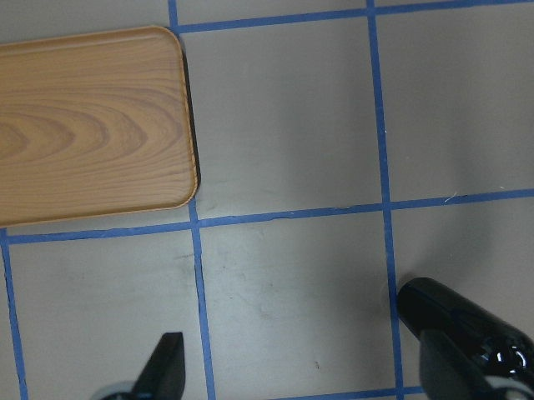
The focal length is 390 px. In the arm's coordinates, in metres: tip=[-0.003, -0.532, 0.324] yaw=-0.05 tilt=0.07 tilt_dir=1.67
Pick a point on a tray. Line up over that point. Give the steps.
Tray: pixel (97, 137)
Spot straight below the gripper: (282, 236)
Offset right in the picture ≈ -0.229 m
Offset up in the picture ≈ 0.128 m
Picture right, in the arm's axes = (cos(yaw), sin(yaw)) = (cos(-0.05), sin(-0.05)) = (0.999, -0.050)
Picture up, in the arm's axes = (-sin(yaw), cos(yaw)) = (0.050, 0.999)
Move = offset right * picture right + offset up * picture up = -0.229 * (0.999, -0.050) + 0.128 * (0.050, 0.999) = (-0.222, 0.139) m
New position = tip + move = (-0.003, -0.532) + (-0.222, 0.139) = (-0.225, -0.393) m
Length of the move = sqrt((-0.222)^2 + 0.139^2) = 0.262 m
Lined up already (within 0.02 m)? 0.262 >= 0.02, so no
